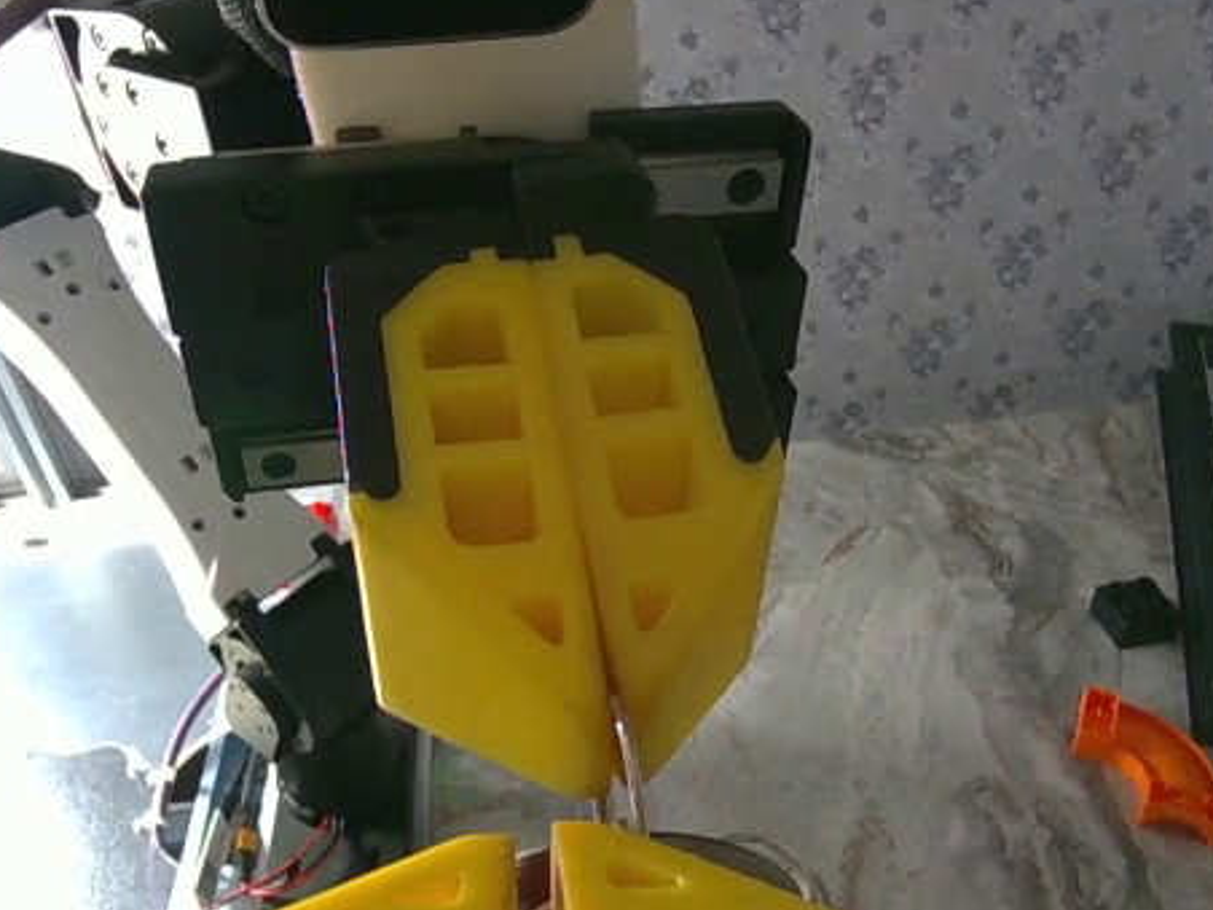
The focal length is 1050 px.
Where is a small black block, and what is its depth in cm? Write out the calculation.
Location: (1139, 616)
Opposite edges: (1128, 580), (1139, 646)
Apparent size = √((1139 - 1128)² + (646 - 580)²) = 67 px
Physical size ≈ 3.7 cm
Distance from the camera = focal length · physical size / apparent size = 1050 · 3.7 / 67 = 58.0 cm
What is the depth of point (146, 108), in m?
0.256
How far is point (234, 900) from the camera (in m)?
0.506
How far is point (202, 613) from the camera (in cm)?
46.4
